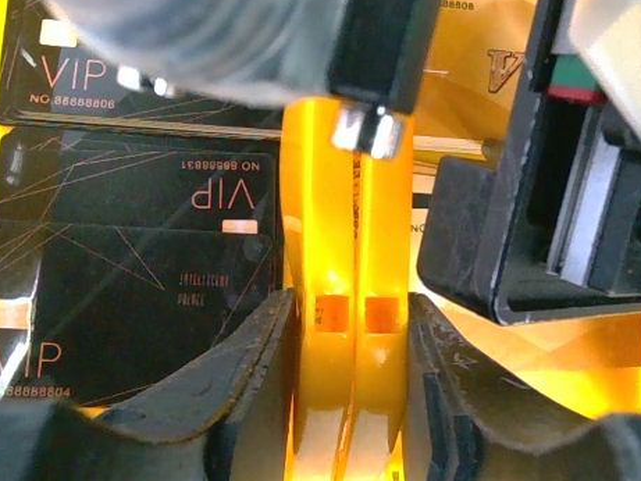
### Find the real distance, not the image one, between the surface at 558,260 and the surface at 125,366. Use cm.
13.4 cm

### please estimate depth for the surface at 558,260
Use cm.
I'd estimate 11.5 cm.

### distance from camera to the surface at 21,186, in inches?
It's 7.7 in away.

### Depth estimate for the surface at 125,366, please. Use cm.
It's 18.8 cm away.

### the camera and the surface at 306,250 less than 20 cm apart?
yes

